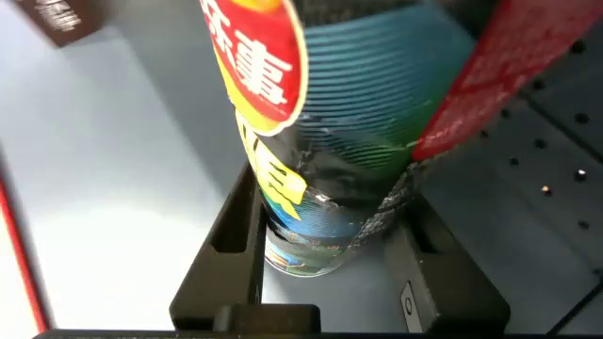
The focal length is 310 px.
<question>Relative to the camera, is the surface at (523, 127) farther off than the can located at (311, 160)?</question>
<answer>yes</answer>
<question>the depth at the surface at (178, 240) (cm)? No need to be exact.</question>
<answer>22 cm from the camera.</answer>
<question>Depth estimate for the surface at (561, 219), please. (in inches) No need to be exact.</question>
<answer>Maybe 8 in.</answer>
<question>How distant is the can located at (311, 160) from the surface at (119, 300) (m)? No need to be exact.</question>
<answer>I'd say 0.21 m.</answer>
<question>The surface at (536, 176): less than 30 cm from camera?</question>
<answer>yes</answer>
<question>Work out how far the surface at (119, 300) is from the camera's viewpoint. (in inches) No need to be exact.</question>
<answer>That's 8 in.</answer>
